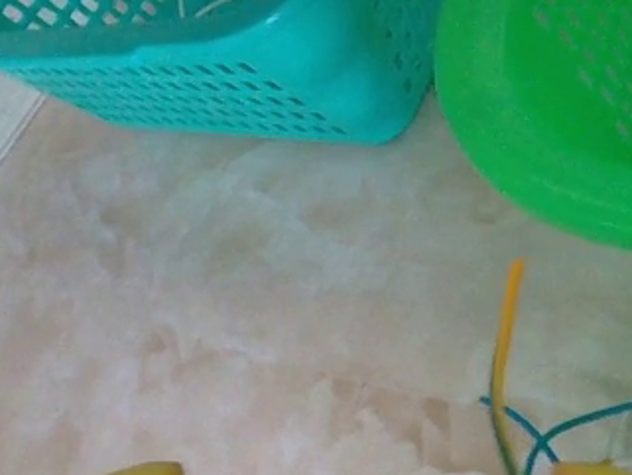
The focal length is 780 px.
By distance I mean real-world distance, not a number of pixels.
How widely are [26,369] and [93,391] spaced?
0.05 meters

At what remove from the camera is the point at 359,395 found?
25.9 cm

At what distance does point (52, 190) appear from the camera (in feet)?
1.42

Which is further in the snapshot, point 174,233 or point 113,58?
point 174,233

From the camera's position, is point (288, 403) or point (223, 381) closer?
point (288, 403)

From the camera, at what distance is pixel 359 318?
0.903 ft

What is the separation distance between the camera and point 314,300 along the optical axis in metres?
0.29

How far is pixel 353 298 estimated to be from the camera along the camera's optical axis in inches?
11.05

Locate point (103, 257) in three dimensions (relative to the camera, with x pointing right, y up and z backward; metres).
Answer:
(-0.100, -0.009, -0.374)

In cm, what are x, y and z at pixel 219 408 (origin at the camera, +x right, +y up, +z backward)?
(-3.5, -6.2, -28.8)

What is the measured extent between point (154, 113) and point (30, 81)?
6.2 cm

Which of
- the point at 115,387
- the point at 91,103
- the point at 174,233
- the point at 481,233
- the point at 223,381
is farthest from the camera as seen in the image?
the point at 91,103

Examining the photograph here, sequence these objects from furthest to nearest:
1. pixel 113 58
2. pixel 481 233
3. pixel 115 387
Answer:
pixel 115 387, pixel 481 233, pixel 113 58

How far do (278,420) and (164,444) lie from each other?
5.0 cm

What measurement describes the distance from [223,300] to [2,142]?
23.7cm

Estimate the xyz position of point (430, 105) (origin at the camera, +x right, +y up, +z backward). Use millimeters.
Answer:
(47, 54, -311)

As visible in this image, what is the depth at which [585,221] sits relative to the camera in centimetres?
13.8

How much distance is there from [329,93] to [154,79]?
0.255 feet

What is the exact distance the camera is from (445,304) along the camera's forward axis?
25.9 centimetres

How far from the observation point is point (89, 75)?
0.33 meters

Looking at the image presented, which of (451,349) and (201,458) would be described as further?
(201,458)

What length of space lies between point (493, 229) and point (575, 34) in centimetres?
8.2

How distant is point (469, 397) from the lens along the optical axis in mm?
237
